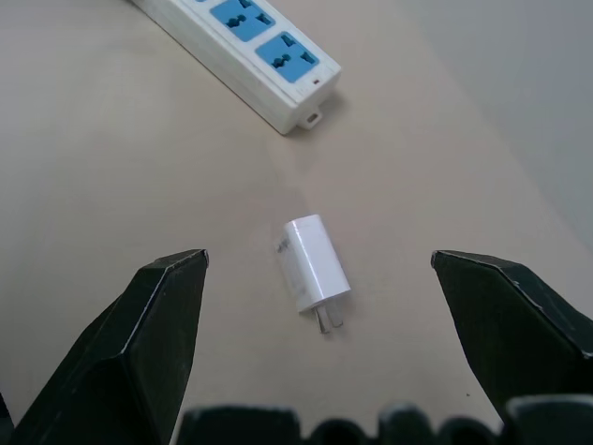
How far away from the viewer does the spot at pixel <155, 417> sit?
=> 6.3 cm.
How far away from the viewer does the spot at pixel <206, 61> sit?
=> 25.2 cm.
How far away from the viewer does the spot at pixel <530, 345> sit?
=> 6.5 cm.
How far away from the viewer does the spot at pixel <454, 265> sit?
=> 9.2 cm.
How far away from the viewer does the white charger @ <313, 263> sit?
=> 19.9 cm.
